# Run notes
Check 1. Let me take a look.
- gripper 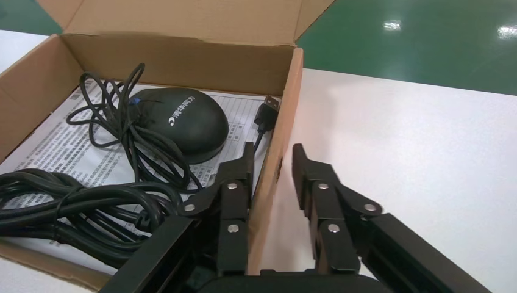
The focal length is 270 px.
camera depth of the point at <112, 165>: 0.208 meters.
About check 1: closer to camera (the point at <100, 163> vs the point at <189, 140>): The point at <189, 140>.
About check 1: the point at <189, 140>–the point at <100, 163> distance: 0.088 meters.
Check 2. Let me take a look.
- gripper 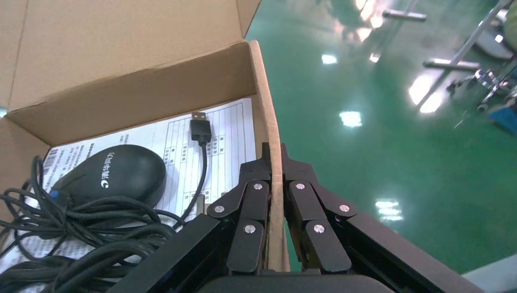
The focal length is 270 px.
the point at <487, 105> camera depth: 2.136 meters.
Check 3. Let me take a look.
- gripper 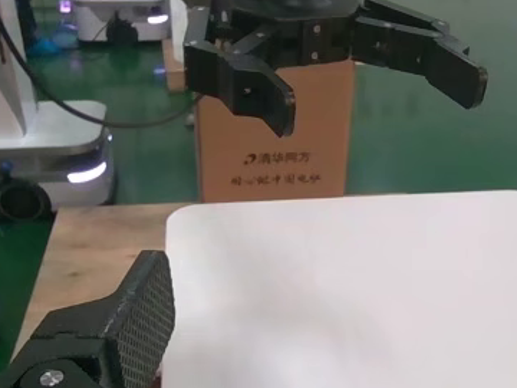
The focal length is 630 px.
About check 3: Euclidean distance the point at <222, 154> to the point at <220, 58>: 1.339 meters.
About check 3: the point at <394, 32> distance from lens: 0.331 meters.
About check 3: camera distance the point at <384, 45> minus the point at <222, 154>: -1.290 meters.
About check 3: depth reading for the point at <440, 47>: 0.315 meters.
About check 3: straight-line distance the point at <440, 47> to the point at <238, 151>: 1.317 meters.
